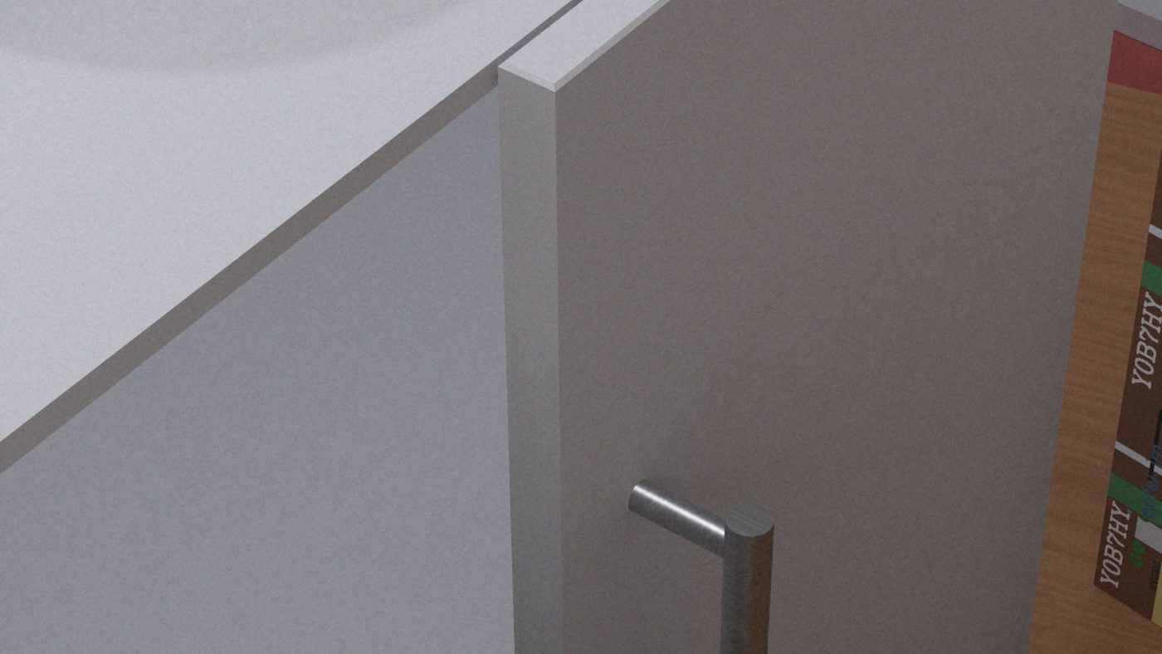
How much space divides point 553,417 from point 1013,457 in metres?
0.28

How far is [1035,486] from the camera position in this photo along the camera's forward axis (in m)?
0.90

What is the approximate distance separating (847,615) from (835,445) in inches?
2.96

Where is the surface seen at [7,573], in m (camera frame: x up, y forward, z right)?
(-0.061, 0.728, -0.141)

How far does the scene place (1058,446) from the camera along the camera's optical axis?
104.1 centimetres

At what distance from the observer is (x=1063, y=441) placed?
1043 millimetres

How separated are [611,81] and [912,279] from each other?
19.1 centimetres

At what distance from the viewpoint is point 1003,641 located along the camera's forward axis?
937mm

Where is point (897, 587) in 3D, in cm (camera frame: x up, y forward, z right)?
(-7.4, 83.5, 9.0)

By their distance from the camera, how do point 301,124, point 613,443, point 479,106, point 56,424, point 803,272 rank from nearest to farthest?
point 56,424 < point 301,124 < point 613,443 < point 803,272 < point 479,106

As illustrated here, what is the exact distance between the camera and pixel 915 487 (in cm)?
81.4

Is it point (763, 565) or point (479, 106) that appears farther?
point (479, 106)

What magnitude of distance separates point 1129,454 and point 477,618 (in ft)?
1.00

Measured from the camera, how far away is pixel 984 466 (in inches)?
33.66

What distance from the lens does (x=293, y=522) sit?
0.74 meters

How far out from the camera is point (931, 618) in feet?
2.85

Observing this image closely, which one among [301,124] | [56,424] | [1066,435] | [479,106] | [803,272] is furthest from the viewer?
[1066,435]

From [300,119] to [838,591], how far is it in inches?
11.48

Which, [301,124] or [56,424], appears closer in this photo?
[56,424]

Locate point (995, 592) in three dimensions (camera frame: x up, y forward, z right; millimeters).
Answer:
(-82, 910, 128)

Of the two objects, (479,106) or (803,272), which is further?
(479,106)

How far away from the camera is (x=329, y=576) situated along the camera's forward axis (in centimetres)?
72.7

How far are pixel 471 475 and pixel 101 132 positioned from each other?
0.724ft
